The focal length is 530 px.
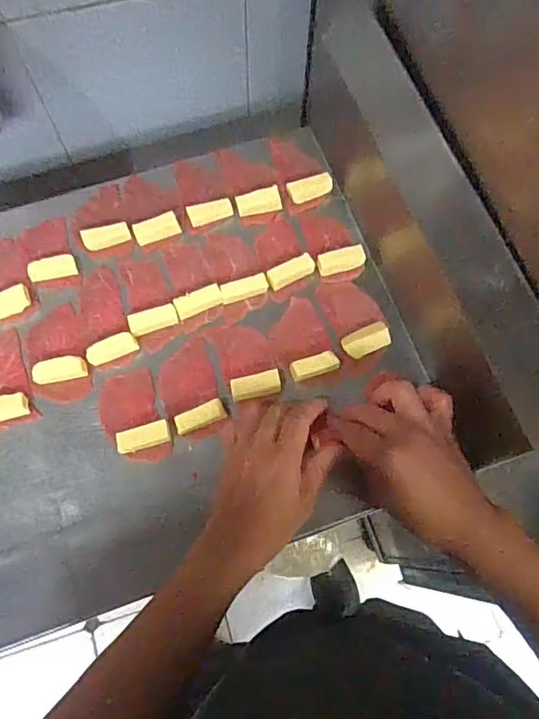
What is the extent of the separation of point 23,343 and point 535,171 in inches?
19.00

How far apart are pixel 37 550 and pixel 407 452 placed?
0.326m

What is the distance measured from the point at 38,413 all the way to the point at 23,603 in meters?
0.168

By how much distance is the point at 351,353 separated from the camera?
526 mm

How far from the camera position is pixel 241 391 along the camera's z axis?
1.638 feet

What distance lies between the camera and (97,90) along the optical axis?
79.5cm

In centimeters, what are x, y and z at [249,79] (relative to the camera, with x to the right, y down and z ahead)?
(-3.0, -43.4, 82.0)

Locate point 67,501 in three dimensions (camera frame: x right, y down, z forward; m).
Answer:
(-0.183, 0.128, 0.479)

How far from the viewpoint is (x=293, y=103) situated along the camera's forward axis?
0.839 meters

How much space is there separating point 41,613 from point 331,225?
0.462 metres

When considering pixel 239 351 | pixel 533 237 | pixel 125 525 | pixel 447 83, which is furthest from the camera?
pixel 239 351

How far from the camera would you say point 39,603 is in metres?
0.441

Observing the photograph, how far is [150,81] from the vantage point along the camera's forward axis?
0.809 m

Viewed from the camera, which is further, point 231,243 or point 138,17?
point 138,17

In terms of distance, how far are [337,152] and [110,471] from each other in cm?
40.8

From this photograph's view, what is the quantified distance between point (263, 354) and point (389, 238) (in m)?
0.176

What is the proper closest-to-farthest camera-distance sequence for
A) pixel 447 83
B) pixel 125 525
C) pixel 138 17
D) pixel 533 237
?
pixel 533 237 → pixel 447 83 → pixel 125 525 → pixel 138 17

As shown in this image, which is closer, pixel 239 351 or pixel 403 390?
pixel 403 390

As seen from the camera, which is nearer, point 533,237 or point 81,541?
point 533,237

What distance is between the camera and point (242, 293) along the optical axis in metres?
0.544

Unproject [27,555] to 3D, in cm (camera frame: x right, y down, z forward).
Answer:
(-21.0, 16.9, 45.8)

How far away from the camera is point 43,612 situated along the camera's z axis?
0.439 meters

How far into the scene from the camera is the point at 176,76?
31.90 inches
